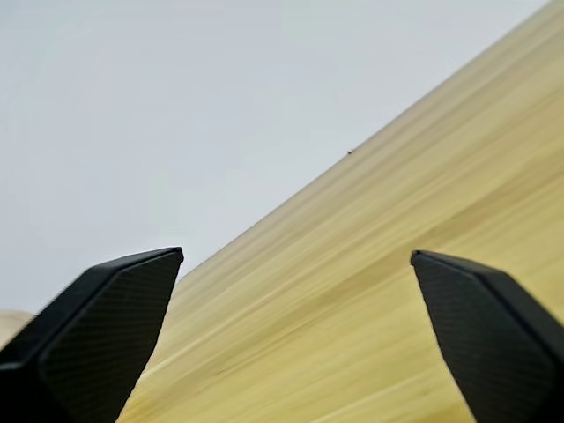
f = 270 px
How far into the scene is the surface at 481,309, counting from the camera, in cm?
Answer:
About 6.1 cm from the camera.
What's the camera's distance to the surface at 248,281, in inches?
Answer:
Depth: 18.7 in.
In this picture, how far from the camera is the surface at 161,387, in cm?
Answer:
It's 36.6 cm away.
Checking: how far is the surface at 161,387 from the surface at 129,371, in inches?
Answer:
approx 14.5 in
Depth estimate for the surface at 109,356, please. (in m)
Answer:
Its depth is about 0.062 m.
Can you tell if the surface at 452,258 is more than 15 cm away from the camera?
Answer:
Nope.
